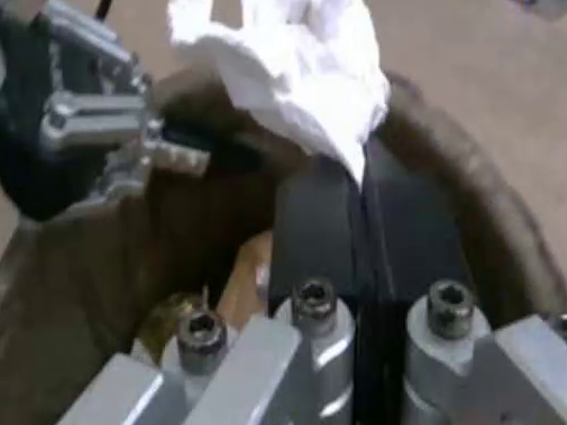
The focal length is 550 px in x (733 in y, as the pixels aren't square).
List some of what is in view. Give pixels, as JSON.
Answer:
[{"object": "crumpled white tissue", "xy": [305, 33]}]

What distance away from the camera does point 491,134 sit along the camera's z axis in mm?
1107

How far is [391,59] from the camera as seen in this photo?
123.3 cm

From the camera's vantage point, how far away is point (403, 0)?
4.624 ft

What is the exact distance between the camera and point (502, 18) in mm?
1411

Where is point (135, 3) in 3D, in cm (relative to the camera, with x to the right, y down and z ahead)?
(-34.0, -36.4, 125.0)

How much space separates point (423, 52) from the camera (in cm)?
126.9

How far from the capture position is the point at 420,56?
1253 millimetres

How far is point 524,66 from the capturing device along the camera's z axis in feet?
4.22

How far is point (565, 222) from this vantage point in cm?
97.9
